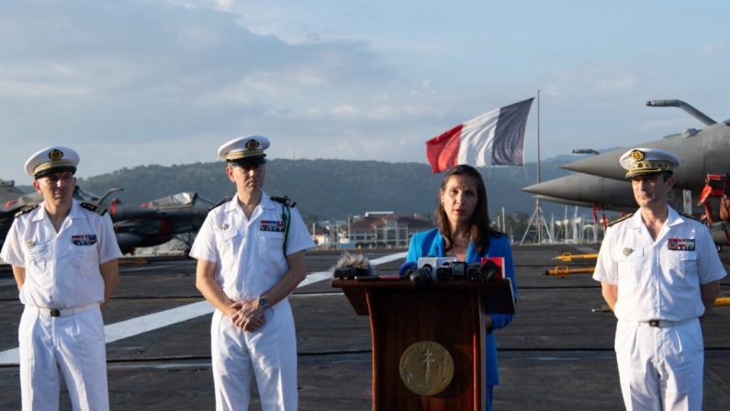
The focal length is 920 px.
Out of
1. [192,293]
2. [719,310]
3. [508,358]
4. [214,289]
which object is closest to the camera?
[214,289]

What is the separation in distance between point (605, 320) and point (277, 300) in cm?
820

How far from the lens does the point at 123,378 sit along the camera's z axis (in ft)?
27.8

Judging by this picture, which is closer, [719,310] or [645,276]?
[645,276]

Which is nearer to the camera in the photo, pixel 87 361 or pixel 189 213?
pixel 87 361

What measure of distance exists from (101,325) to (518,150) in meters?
22.9

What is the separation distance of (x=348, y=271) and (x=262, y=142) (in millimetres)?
1261

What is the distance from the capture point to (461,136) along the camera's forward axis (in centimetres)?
2664

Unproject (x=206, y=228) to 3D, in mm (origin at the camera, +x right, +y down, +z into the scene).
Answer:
(-897, 130, 5168)

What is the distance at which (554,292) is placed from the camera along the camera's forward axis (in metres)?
16.9

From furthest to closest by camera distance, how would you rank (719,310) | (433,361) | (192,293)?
(192,293) > (719,310) > (433,361)

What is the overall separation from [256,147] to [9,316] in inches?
423

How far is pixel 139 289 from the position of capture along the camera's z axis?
20094mm

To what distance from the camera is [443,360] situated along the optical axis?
4.21m

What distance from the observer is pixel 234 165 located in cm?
514

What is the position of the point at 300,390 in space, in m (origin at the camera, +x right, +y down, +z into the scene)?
(-0.54, 1.55, 7.70)

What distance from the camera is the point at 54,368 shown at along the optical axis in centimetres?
523

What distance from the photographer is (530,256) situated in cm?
3397

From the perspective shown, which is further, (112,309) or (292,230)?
(112,309)

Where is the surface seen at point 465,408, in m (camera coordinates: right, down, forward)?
(0.46, 0.93, 4.20)

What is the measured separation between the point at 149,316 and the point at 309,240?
31.0 ft

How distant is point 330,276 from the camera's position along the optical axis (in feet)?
75.2

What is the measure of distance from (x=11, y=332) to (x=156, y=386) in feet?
17.1
